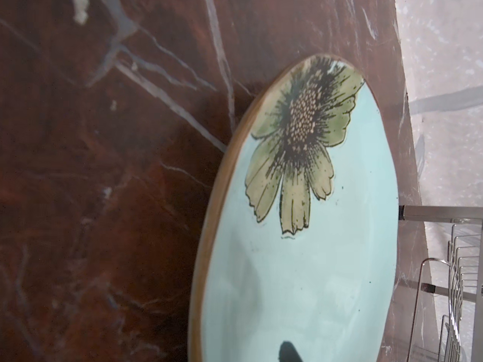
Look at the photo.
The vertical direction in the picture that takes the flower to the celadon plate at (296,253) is down.
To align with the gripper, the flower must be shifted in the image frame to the left.
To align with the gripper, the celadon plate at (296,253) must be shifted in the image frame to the left.
